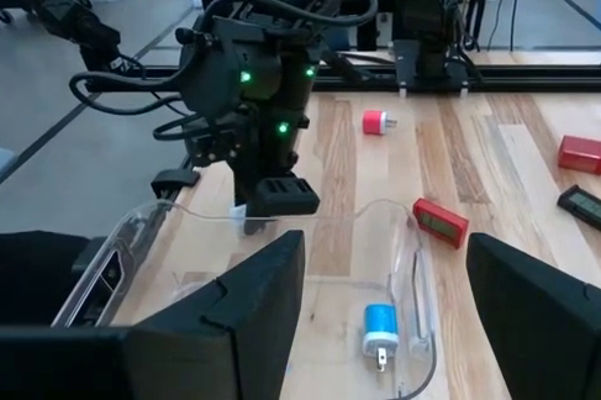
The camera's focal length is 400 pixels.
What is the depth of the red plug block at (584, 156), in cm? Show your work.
Real span ≈ 4.8 cm
Opposite edges: (581, 171), (588, 138)
Span in pixels = √((588 − 581)² + (171 − 138)²) = 34 px
Depth = focal length × real span / span in pixels = 400 × 4.8 / 34 = 56.5 cm
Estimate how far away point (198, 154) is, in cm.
35.5
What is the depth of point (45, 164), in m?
2.002
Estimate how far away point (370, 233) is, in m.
0.468
